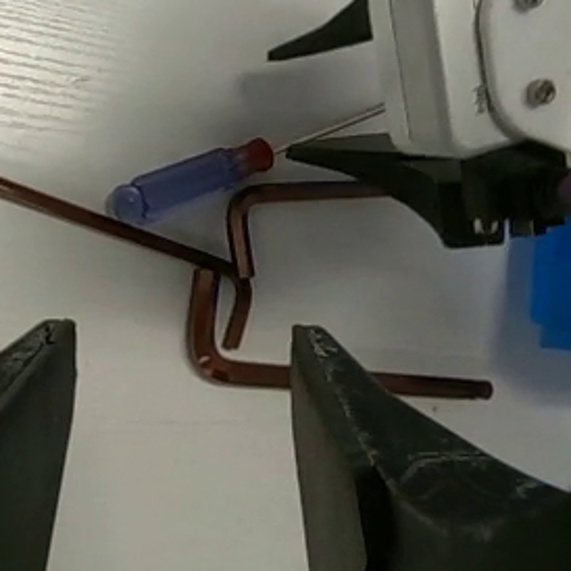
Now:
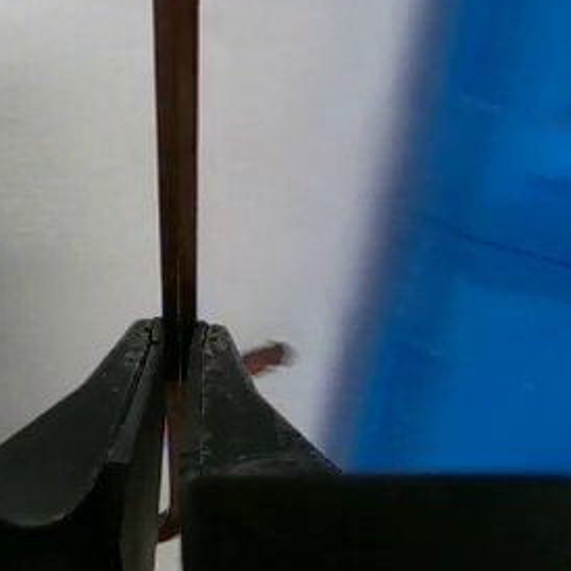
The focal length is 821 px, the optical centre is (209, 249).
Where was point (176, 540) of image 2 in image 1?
on the gripper
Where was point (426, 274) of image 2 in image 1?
out of view
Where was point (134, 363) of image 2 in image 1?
on the gripper
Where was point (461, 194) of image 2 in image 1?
out of view
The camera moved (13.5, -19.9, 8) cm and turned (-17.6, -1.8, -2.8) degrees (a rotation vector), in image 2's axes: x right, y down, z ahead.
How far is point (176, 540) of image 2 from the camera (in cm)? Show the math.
In image 1: it moves with the camera, so can't triangulate
Estimated depth ≈ 4.3 cm
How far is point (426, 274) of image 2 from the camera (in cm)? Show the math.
In image 1: out of view, so can't triangulate
Estimated depth ≈ 28.0 cm
